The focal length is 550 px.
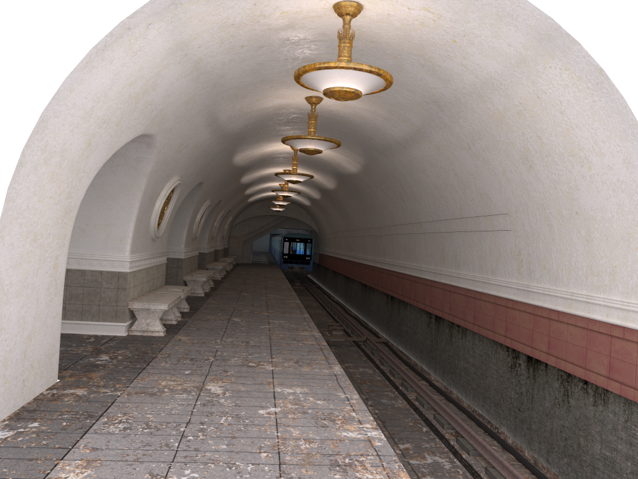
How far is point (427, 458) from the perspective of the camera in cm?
730

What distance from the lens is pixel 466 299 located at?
9594 millimetres

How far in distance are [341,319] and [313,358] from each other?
11.5 metres

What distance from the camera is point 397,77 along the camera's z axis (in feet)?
24.2

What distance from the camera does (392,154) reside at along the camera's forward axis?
10969mm

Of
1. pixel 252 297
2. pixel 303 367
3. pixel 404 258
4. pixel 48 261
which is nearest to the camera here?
pixel 48 261

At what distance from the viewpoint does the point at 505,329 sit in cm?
801

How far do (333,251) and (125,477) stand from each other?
2409 cm

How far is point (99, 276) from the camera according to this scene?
27.6 feet

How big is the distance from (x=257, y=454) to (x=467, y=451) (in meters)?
4.06

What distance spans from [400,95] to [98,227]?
493cm

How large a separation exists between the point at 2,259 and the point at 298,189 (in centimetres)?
2062

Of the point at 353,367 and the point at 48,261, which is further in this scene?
the point at 353,367

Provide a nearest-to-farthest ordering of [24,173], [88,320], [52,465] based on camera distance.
[52,465] → [24,173] → [88,320]

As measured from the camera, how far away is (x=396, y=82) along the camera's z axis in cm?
758

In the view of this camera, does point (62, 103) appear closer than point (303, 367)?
Yes

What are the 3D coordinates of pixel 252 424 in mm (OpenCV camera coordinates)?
(-574, 1597, 4777)

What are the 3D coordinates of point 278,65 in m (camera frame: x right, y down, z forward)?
(-0.53, -2.31, 7.35)

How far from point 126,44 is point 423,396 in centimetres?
734

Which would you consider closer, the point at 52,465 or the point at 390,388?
the point at 52,465

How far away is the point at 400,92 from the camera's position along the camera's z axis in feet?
25.8

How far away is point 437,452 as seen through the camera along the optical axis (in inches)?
296

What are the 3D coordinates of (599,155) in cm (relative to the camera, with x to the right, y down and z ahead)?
(272, -81, 537)
